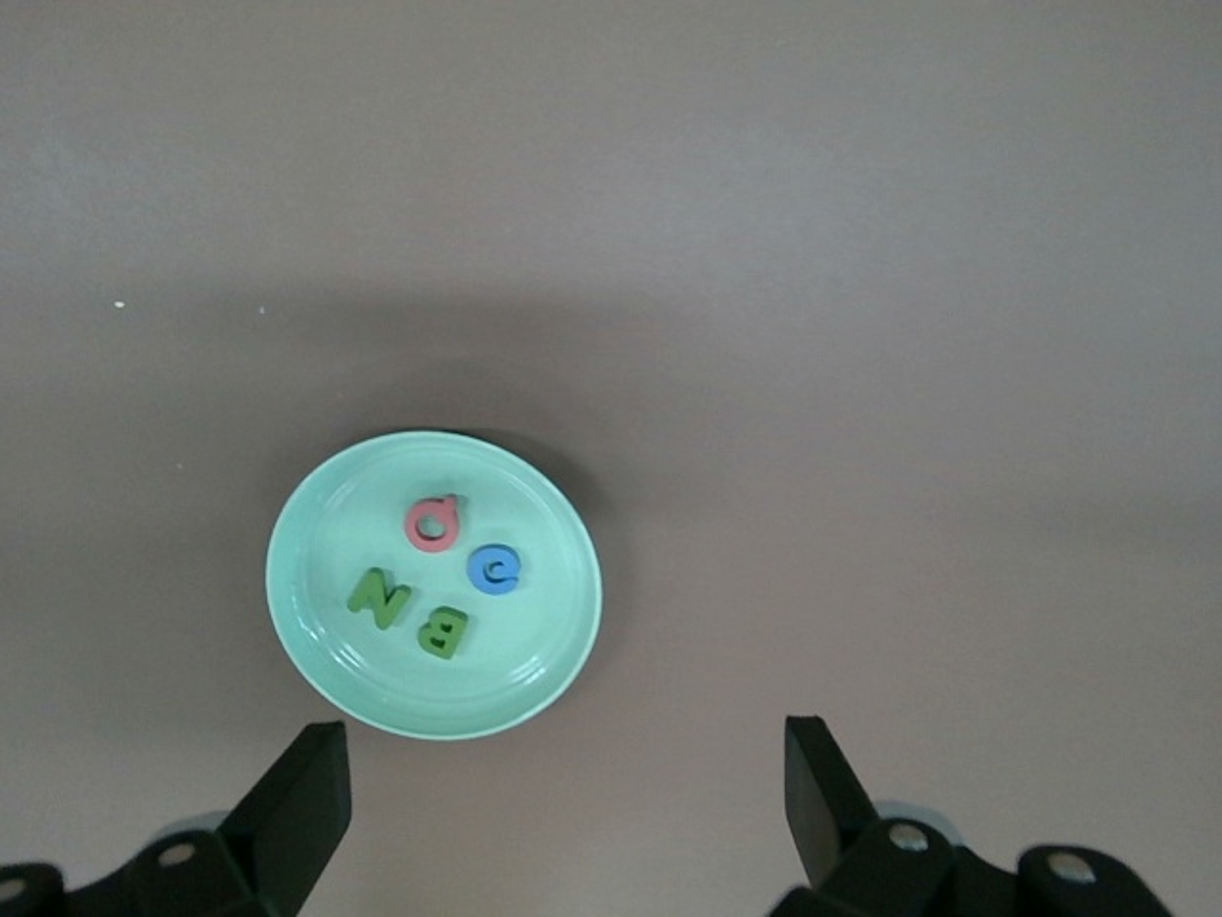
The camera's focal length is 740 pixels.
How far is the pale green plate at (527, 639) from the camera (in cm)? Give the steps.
Real size ≈ 19.7 cm
Edges: (268, 585), (600, 585)
Apparent size = 600 − 268 = 332 px
Distance = focal length × real size ÷ apparent size = 740 × 19.7 ÷ 332 = 43.9 cm
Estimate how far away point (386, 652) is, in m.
0.468
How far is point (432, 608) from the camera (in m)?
0.462
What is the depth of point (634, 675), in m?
0.479
